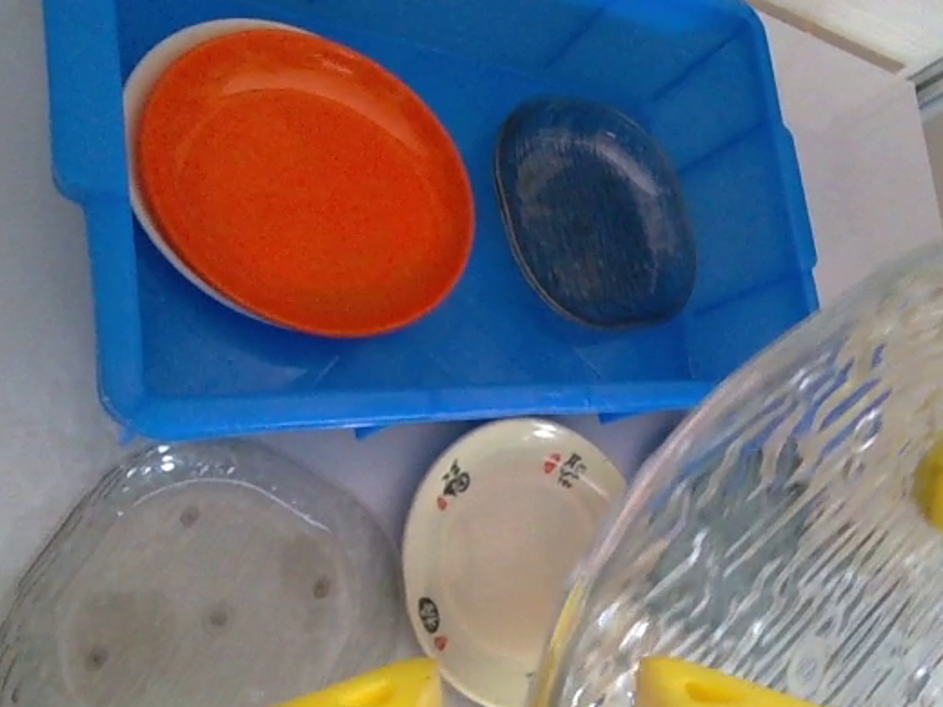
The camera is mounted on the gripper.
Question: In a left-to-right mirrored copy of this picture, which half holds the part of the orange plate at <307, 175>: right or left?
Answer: right

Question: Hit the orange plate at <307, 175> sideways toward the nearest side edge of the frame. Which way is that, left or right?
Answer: left

